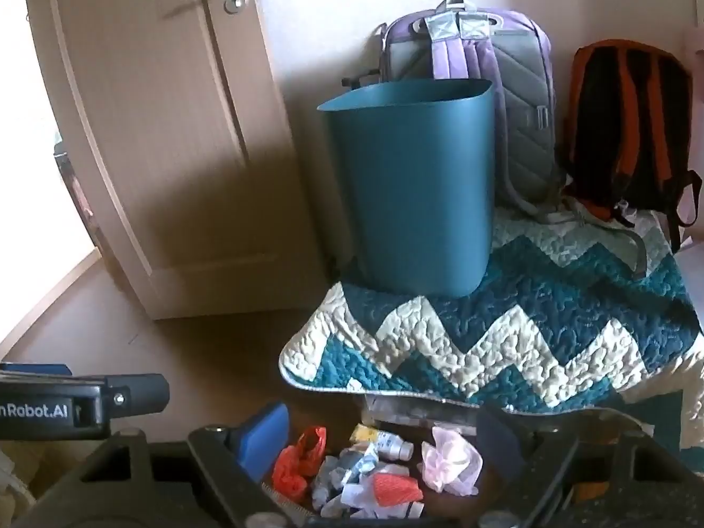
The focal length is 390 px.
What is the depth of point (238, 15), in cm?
66.2
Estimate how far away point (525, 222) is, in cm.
72.9
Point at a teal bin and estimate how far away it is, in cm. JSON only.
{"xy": [411, 146], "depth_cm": 43.1}
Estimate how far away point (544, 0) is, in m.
0.573
